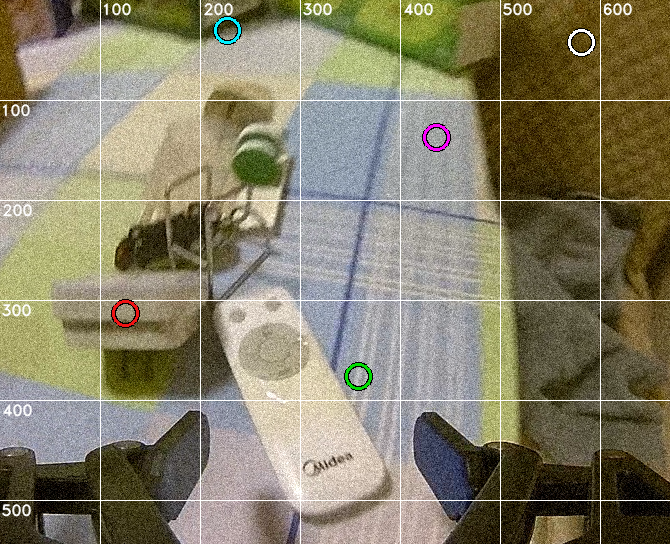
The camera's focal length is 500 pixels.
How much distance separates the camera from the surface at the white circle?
Approx. 570 mm

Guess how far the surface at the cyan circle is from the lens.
Approx. 551 mm

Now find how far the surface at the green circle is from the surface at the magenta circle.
Approx. 233 mm

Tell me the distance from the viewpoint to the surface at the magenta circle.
Approx. 395 mm

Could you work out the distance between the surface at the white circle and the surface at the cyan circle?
Approx. 452 mm

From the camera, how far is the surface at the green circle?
Approx. 237 mm

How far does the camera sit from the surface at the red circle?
Approx. 198 mm

